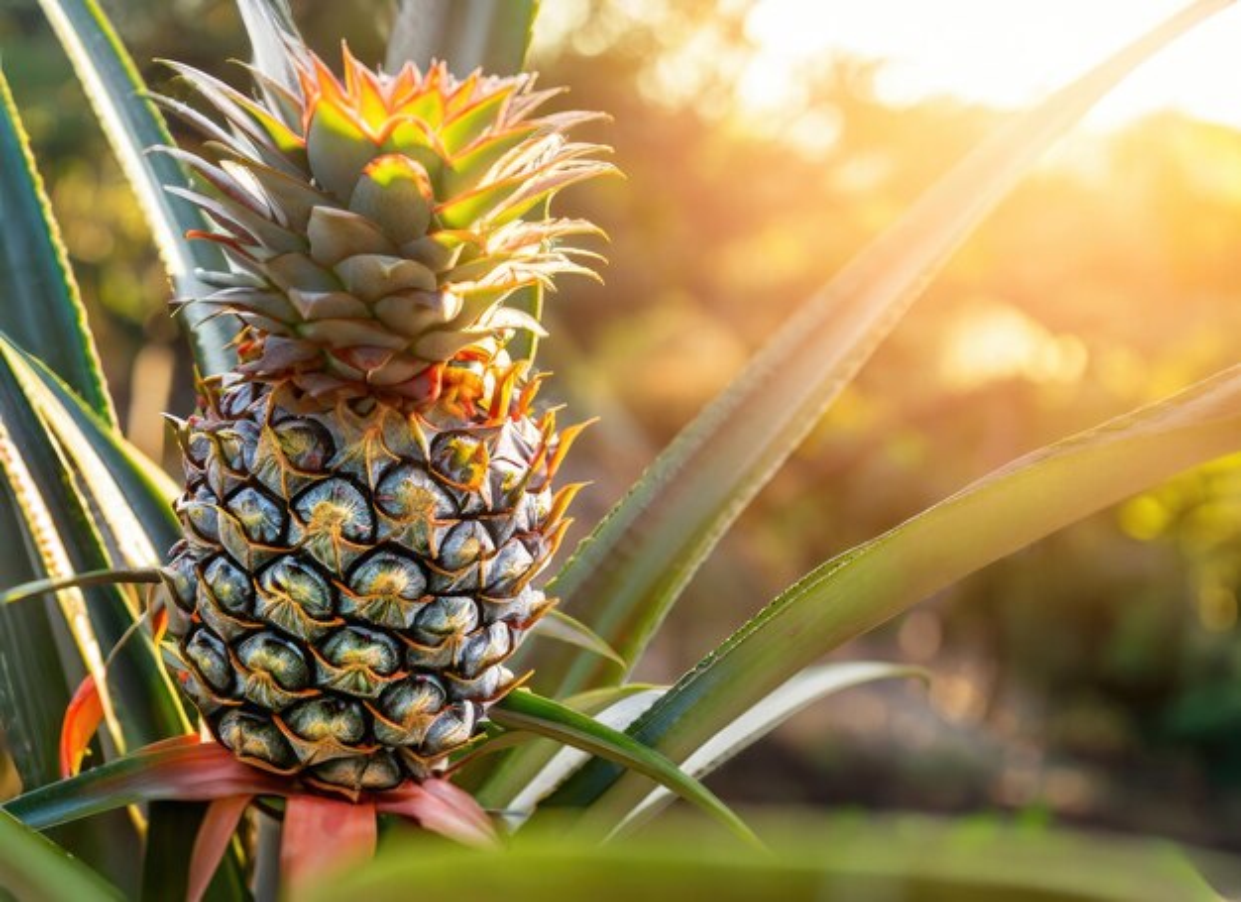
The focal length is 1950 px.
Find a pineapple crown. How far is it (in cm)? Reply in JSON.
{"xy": [379, 219], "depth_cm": 56.4}
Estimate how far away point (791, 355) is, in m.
0.670
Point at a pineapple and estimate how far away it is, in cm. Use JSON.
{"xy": [367, 415], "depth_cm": 58.4}
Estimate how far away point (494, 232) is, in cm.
58.9
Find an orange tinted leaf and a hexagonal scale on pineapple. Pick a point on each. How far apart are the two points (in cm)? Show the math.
Orange tinted leaf: at (441, 811), depth ≈ 58.5 cm
Hexagonal scale on pineapple: at (385, 589), depth ≈ 58.1 cm
Difference in the image plane ≈ 6.9 cm
Depth difference = 58.5 - 58.1 = 0.4 cm
Straight-line distance = √(difference in the image plane² + depth difference²) = √(6.9² + 0.4²) = 6.9 cm
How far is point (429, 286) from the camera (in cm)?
56.6
